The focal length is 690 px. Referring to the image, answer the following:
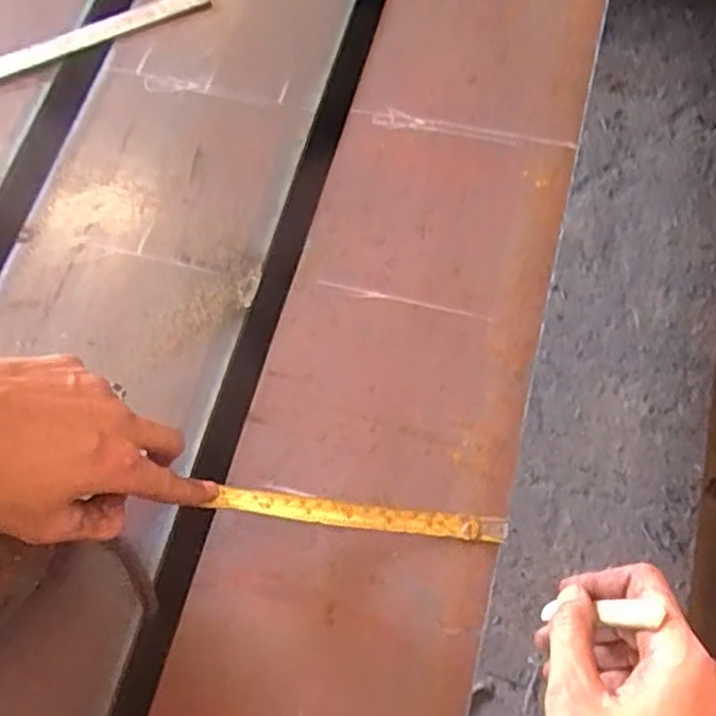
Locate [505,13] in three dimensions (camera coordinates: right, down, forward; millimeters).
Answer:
(121, -283, 568)

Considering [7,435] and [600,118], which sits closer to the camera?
[7,435]

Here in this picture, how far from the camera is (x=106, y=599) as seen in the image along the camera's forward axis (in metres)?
0.436

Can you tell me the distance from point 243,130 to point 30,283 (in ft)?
0.646

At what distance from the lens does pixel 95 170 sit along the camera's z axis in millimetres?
531

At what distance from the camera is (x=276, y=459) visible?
460 millimetres

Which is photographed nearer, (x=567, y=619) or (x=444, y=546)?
(x=567, y=619)

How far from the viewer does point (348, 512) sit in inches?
17.24

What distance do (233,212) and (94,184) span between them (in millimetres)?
109

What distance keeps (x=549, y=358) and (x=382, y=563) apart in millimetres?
1098

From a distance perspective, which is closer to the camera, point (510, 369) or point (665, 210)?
point (510, 369)

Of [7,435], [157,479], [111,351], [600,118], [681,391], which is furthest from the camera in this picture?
[600,118]

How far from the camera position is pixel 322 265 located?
0.508 meters

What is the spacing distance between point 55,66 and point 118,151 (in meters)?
0.111

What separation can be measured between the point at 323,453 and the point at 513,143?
0.279 meters

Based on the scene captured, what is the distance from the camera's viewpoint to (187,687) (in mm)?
416

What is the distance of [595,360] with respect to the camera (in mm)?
1449

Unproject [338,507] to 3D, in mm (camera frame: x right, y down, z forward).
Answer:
(-12, 94, 438)

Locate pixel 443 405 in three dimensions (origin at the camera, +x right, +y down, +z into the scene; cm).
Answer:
(5.7, 3.2, 46.5)

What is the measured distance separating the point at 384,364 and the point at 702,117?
1461mm

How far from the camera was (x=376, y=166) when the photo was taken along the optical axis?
531mm

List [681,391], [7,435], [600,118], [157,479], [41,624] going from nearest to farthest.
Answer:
[7,435] < [157,479] < [41,624] < [681,391] < [600,118]

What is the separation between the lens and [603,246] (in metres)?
1.520
